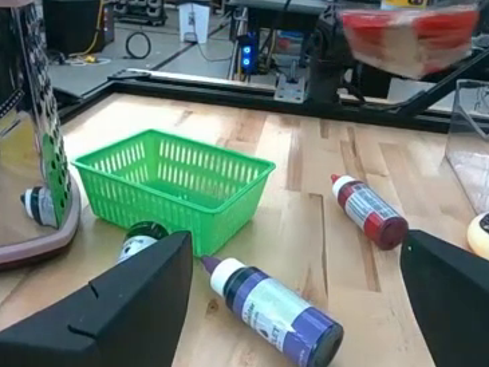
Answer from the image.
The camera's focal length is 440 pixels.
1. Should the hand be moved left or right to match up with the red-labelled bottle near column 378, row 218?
Right.
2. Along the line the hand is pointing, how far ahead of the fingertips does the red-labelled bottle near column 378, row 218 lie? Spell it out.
Twenty-six centimetres.
